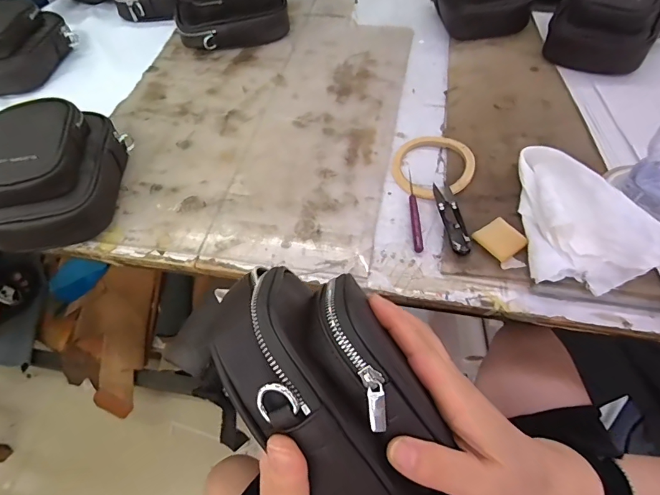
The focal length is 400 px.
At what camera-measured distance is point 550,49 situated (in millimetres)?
567

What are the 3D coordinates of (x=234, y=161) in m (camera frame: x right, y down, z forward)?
(-0.117, -0.105, 0.492)

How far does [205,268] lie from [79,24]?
605 mm

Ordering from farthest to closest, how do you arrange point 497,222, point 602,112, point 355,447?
point 602,112 → point 497,222 → point 355,447

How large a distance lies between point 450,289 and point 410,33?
1.557 ft

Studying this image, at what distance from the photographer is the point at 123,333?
104.0 cm

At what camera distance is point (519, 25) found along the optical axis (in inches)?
24.32

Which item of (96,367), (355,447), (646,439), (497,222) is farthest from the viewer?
(96,367)

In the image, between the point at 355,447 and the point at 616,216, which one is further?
the point at 616,216

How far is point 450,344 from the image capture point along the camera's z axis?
81.1 centimetres

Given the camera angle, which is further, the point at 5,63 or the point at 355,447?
the point at 5,63

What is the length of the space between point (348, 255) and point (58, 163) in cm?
29.1

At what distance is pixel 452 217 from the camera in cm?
42.2

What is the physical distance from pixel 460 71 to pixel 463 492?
0.545 meters

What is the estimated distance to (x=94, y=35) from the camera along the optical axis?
27.10 inches

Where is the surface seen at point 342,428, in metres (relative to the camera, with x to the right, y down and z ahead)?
(0.006, 0.094, 0.210)

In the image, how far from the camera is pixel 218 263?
0.409 meters

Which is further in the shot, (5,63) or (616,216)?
(5,63)

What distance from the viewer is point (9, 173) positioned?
0.370m

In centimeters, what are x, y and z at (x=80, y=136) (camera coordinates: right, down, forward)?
(-25.8, -11.4, 41.6)

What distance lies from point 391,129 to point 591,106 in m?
0.247

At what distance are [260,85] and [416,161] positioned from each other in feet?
0.843

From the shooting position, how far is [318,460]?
0.210m
